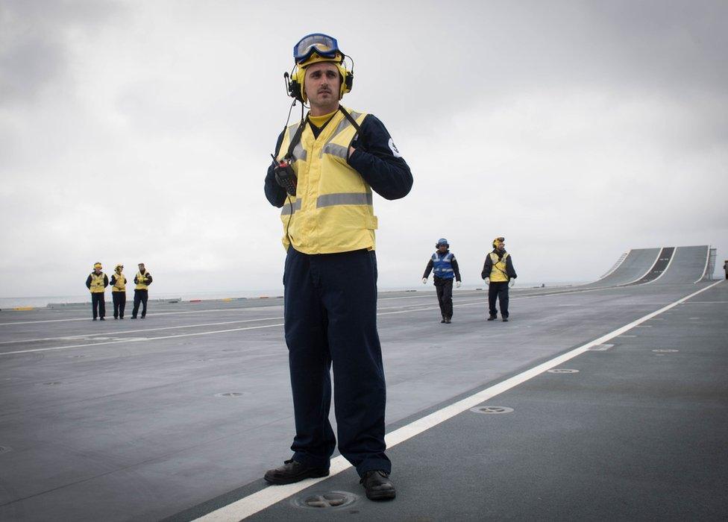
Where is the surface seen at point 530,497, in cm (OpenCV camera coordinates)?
(71, 101, 260)

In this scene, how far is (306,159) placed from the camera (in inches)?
121

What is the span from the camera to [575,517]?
238cm

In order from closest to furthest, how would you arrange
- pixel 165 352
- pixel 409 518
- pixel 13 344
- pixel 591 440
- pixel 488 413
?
1. pixel 409 518
2. pixel 591 440
3. pixel 488 413
4. pixel 165 352
5. pixel 13 344

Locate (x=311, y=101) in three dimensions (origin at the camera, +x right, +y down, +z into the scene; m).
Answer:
(-0.27, -0.81, 3.11)

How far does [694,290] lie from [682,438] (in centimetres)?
3255

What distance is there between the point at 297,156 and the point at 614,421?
2.67 meters

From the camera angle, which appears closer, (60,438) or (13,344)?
(60,438)

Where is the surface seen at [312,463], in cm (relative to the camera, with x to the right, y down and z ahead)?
(-25, 98, 294)

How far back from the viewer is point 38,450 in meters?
3.50

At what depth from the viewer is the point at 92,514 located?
251cm

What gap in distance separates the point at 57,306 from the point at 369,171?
109ft

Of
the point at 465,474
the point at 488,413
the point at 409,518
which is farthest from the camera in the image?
the point at 488,413

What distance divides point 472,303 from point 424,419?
21.2 metres

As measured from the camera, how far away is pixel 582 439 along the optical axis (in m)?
3.53

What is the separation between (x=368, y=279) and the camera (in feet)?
9.68

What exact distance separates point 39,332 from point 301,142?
1195cm

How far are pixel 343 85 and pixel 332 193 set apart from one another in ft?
2.06

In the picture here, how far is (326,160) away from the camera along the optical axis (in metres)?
3.00

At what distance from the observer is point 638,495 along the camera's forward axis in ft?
8.56

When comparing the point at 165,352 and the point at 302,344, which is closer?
the point at 302,344

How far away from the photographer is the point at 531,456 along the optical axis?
320cm
